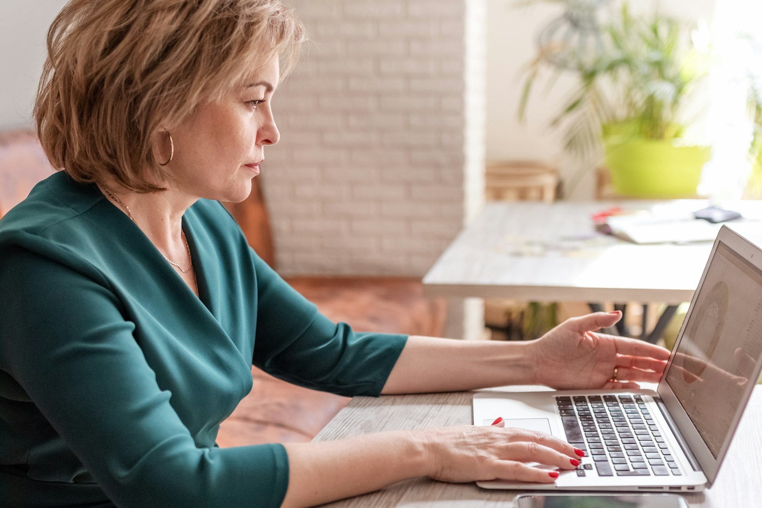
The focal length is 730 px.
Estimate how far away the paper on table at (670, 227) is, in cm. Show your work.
Opposite edges: (607, 224), (720, 225)
Physical size: about 32.2 cm
Size in the image = sqrt((720 - 607)^2 + (225 - 224)^2) = 113 px
Depth = focal length * physical size / size in the image = 730 * 32.2 / 113 = 208.0 cm
